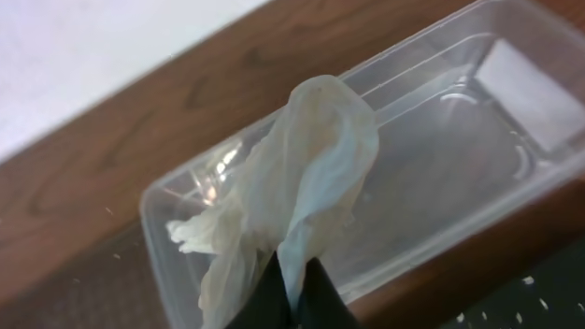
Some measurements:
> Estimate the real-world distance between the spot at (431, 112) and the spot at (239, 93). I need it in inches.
8.4 inches
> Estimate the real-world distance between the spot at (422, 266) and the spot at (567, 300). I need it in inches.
3.9 inches
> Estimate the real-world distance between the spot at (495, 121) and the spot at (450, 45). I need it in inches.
3.7 inches
